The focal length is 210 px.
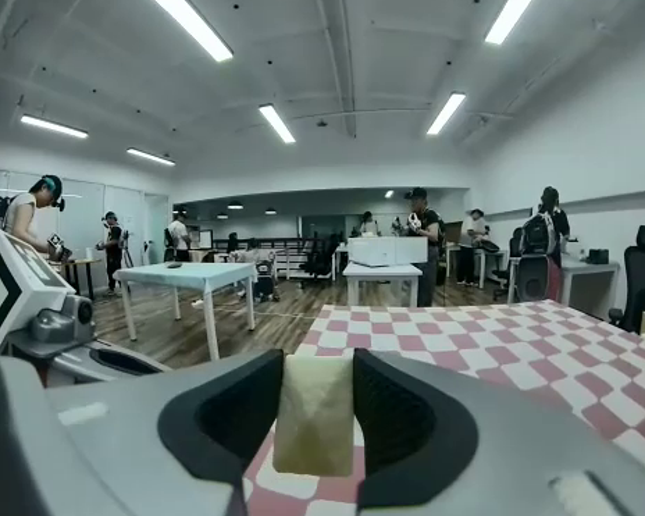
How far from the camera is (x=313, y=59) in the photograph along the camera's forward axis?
227.5 centimetres

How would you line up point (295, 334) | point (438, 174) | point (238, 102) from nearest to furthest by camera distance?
point (295, 334)
point (238, 102)
point (438, 174)

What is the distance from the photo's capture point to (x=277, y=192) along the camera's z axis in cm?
481.5

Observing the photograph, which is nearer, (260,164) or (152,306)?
(152,306)

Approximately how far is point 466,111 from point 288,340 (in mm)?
4249

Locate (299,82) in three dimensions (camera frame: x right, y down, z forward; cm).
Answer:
(-37.2, -285.2, 279.7)

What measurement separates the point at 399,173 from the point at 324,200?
198.7 centimetres

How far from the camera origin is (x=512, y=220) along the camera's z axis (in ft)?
9.92

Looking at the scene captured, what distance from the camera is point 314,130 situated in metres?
4.38

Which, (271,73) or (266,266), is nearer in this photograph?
(271,73)

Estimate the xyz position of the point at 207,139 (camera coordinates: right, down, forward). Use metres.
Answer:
(-2.947, -3.010, 4.541)

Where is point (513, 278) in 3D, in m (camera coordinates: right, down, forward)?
(2.371, 0.283, 2.088)

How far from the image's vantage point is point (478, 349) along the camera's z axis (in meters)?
0.42

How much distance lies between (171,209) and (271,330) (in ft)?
17.47

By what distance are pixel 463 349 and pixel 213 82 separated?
4.29m

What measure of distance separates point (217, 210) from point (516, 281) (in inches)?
269.69

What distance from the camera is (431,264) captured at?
6.891 feet

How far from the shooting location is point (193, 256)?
4.39 metres

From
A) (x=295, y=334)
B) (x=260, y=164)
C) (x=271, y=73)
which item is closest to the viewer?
(x=295, y=334)

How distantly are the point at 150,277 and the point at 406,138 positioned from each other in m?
5.23

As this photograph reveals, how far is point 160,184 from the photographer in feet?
15.51

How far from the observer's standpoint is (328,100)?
10.794 ft

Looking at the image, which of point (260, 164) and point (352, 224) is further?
point (352, 224)
